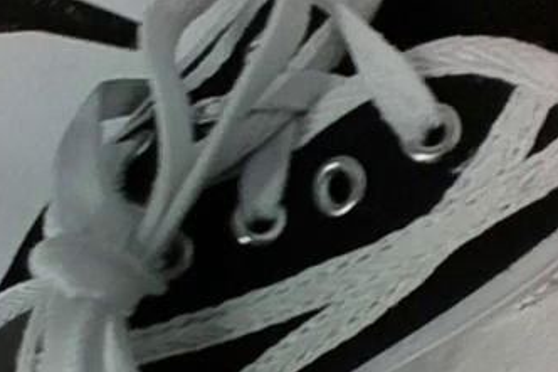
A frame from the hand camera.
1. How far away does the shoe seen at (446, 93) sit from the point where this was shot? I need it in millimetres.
Somewhere near 74 millimetres.
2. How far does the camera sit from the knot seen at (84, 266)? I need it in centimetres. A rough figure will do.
About 8 centimetres from the camera.
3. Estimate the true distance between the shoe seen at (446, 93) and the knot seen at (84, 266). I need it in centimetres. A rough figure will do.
Estimated: 5 centimetres.
